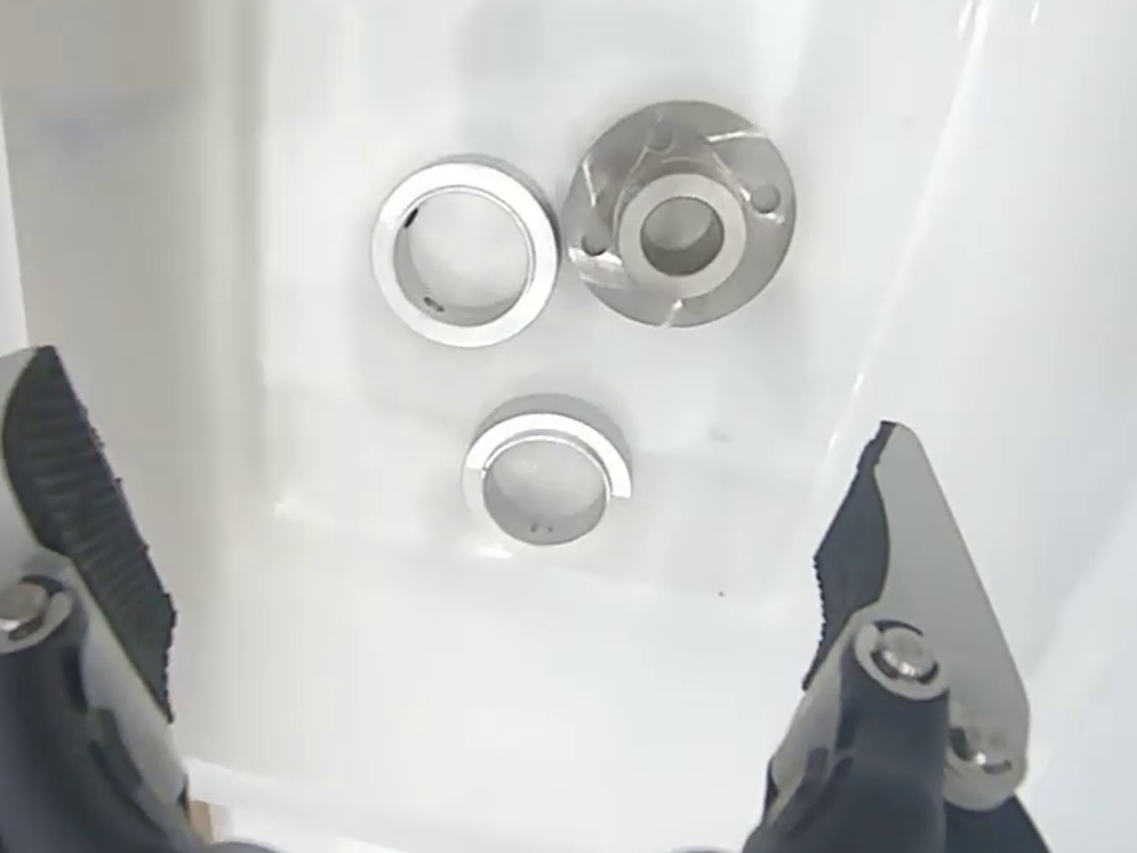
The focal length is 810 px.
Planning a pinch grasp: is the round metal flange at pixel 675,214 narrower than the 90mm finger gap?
Yes.
